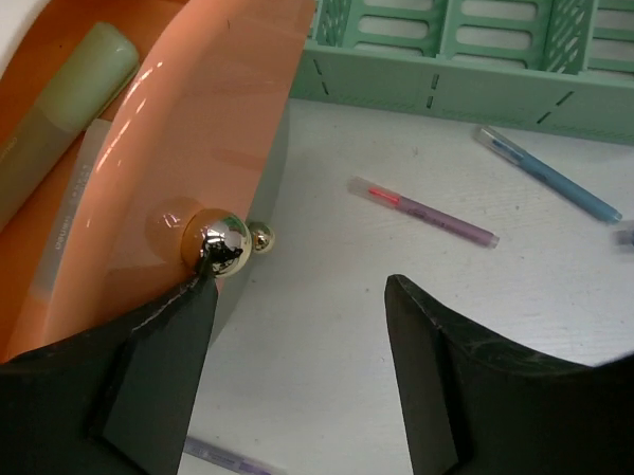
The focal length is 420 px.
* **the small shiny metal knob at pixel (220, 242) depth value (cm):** 12.9
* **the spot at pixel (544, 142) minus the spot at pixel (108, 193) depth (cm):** 22.3
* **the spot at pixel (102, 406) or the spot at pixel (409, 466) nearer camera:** spot at pixel (102, 406)
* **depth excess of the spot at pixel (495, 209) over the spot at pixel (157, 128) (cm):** 22.1
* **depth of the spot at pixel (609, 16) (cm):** 31.5
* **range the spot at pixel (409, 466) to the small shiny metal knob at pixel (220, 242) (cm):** 28.0
